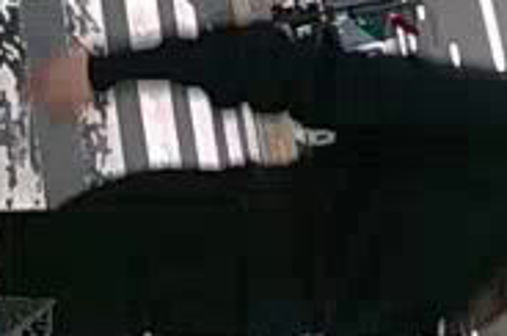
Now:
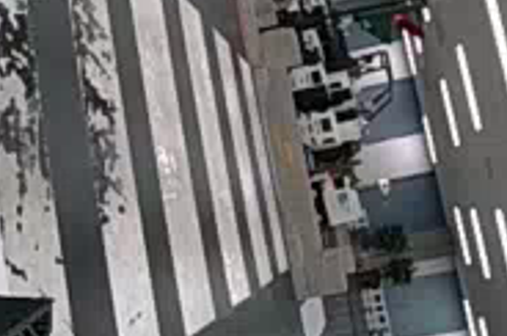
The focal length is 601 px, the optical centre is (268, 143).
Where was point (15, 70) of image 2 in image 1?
[6, 62]
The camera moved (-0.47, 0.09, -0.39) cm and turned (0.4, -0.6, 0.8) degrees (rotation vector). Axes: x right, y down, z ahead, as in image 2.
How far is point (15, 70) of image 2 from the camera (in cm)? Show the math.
Same point in image 1: (6, 62)
Lens distortion: small
Without the rotation = (6, 62) rotated by (-0.4, 0.6, -0.8) degrees = (13, 70)
Shift in x = 13 − 15 = -2 px, too small to triangulate
Depth by eye ≈ 201.5 cm
